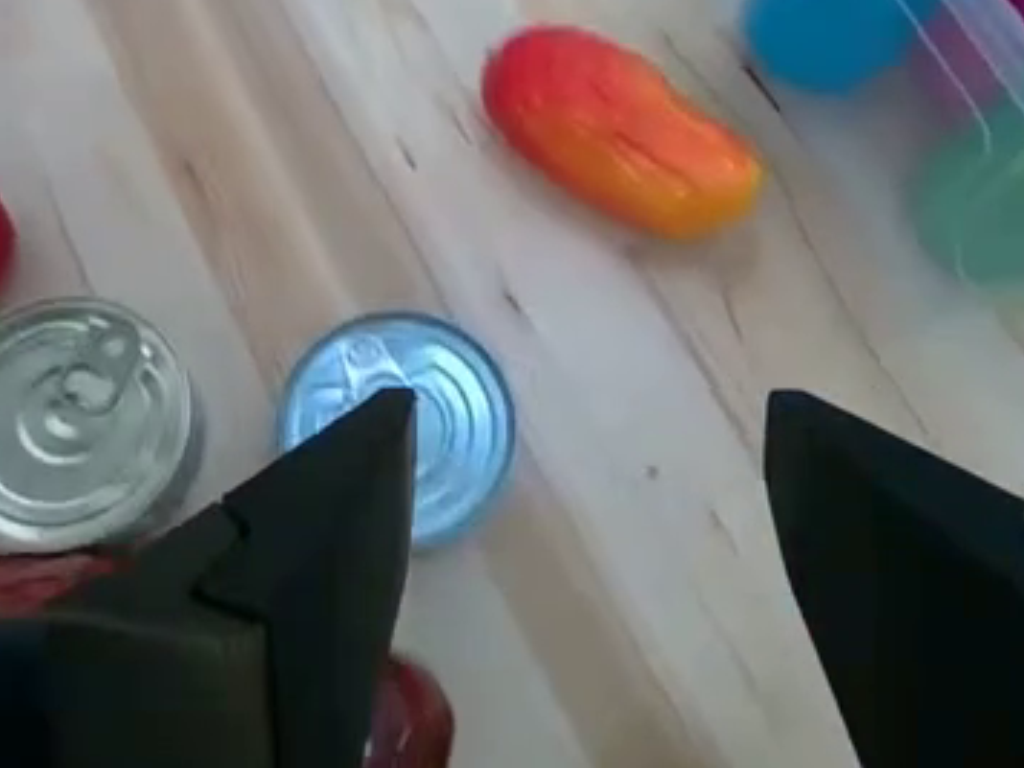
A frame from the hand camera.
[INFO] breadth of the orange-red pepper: 5.7 cm
